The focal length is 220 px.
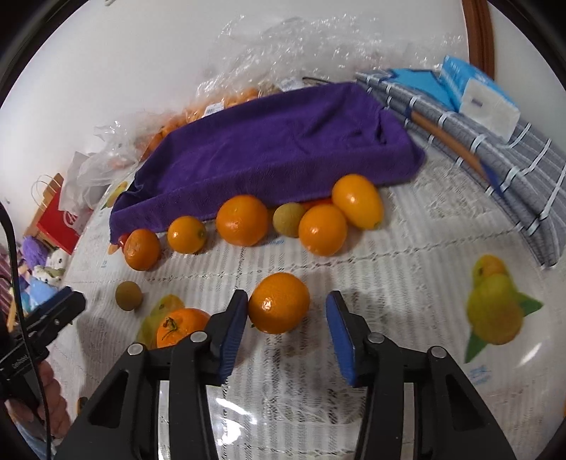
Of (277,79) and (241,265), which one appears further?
(277,79)

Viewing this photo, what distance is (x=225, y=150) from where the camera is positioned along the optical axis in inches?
10.48

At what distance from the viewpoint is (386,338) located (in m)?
0.07

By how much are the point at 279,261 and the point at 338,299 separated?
5.9 centimetres

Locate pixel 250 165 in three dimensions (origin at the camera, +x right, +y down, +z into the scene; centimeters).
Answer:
(-4.0, -8.2, 22.5)

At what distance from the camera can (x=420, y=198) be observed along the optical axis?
15.0 cm

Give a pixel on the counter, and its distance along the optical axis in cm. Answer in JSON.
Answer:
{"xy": [407, 248], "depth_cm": 13.0}

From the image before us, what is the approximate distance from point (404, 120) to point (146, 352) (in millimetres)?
301

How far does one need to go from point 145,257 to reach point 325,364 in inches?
6.86

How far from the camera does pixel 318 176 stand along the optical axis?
15.8 cm

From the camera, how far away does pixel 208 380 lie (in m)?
0.06

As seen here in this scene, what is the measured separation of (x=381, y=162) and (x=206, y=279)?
16.1cm

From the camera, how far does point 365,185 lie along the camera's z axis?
0.14 metres

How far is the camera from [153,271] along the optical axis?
0.594 ft

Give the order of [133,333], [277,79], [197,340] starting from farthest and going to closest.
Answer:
[277,79] > [133,333] > [197,340]

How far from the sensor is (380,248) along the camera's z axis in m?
0.14

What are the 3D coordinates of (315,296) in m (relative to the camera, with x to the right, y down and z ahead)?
(0.017, 0.034, 0.131)

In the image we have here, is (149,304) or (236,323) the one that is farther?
(149,304)
